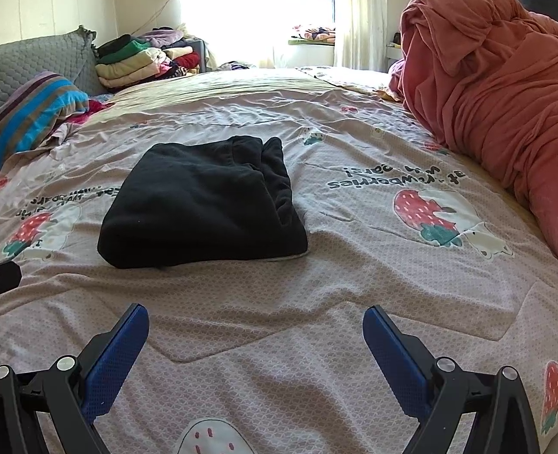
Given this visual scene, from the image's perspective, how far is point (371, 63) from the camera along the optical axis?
242.5 cm

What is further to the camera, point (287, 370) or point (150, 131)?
point (150, 131)

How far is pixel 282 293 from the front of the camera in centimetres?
20.8

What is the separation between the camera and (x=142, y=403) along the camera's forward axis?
13.0cm

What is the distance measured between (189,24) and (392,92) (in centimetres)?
238.2

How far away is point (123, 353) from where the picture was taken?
0.248ft

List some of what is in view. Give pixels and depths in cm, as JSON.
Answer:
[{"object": "black garment", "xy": [202, 205], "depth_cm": 23.1}, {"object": "pinkish bedsheet", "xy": [345, 287], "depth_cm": 20.6}]

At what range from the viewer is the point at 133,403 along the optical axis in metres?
0.129

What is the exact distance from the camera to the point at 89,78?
1.252 metres

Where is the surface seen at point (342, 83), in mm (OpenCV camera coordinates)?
(292, -638, 1042)

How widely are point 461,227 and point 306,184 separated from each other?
0.721 feet

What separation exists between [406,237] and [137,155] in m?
0.499

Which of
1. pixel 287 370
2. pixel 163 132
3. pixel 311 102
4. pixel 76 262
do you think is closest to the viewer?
pixel 287 370

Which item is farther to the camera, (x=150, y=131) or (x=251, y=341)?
(x=150, y=131)

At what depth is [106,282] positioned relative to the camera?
0.693ft

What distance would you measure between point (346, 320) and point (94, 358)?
16.7 cm

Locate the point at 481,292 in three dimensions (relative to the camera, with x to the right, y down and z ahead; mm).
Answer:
(194, 59, 193)

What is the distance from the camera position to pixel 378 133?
476 mm
